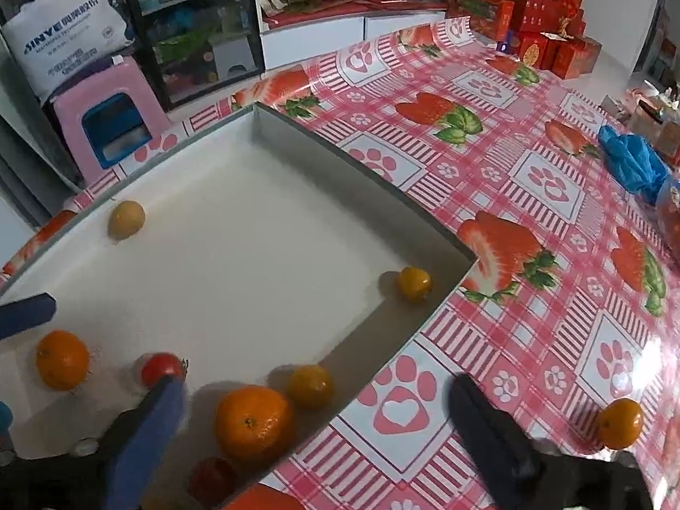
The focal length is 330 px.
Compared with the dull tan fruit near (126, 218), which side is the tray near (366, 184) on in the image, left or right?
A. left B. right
B
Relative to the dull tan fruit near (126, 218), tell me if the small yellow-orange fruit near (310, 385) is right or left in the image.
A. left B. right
B
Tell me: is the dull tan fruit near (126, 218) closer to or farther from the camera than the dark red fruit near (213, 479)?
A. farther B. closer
A
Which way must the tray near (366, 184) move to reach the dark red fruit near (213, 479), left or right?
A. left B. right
A
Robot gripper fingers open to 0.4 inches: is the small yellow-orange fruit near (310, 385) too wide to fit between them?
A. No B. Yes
B
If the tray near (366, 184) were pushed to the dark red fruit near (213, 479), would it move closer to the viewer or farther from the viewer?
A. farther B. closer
B
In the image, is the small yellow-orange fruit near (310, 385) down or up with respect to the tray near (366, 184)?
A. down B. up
A
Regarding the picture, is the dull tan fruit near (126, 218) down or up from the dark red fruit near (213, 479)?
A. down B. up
B
